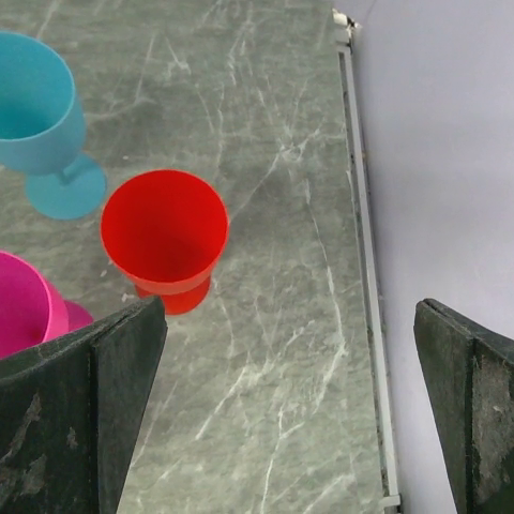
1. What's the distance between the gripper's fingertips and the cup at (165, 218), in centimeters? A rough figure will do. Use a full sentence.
The straight-line distance between the gripper tips and the cup at (165, 218) is 23cm.
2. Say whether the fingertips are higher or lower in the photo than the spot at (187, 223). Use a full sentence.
The fingertips are lower in the photo.
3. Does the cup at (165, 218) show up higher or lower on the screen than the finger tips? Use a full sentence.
In the image, the cup at (165, 218) appears higher than the finger tips.
